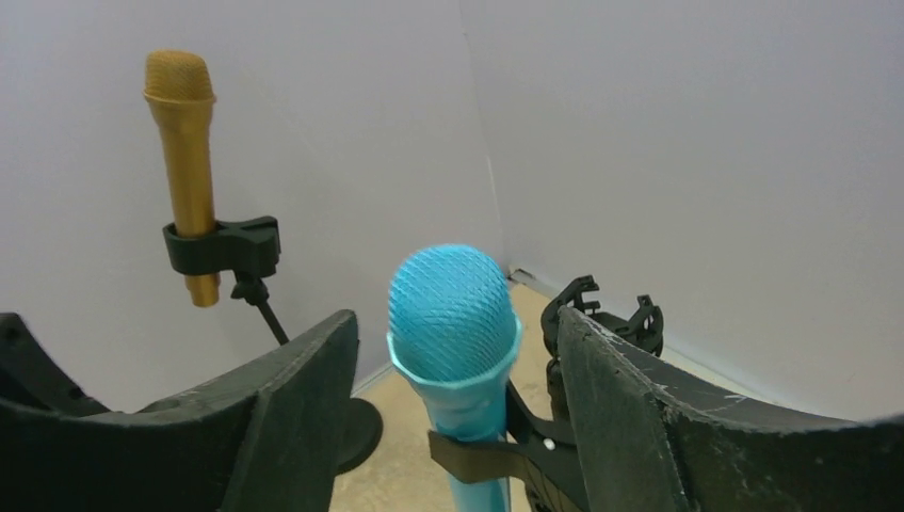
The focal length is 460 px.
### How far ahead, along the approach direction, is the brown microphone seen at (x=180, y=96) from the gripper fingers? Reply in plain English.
It's 9.7 inches.

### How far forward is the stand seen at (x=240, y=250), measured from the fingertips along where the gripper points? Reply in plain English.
About 8.5 inches, forward only.

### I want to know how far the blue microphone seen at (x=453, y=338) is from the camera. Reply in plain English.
6.0 inches from the camera.

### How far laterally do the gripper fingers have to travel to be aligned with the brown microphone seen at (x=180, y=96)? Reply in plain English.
8.2 inches left, more or less.

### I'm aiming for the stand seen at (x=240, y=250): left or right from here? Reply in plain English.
For the stand seen at (x=240, y=250), it's left.

